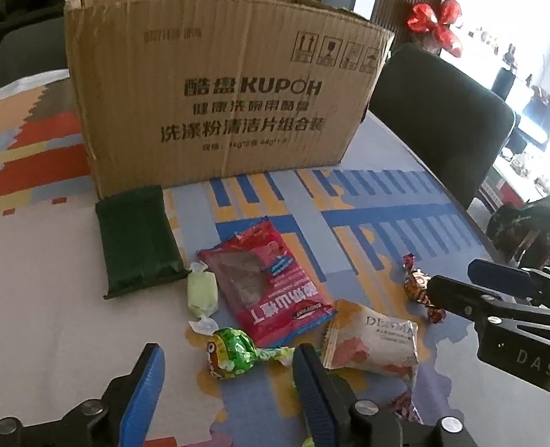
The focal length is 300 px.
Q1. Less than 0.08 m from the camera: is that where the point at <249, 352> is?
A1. No.

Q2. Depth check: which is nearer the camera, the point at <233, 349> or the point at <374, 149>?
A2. The point at <233, 349>.

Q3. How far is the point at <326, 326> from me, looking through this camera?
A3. 0.175 m.

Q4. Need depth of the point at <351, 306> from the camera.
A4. 0.173 m.

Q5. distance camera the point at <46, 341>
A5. 0.126 m.

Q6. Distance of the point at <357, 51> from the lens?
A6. 0.201 m.

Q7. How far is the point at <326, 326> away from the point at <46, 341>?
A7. 0.168 m.

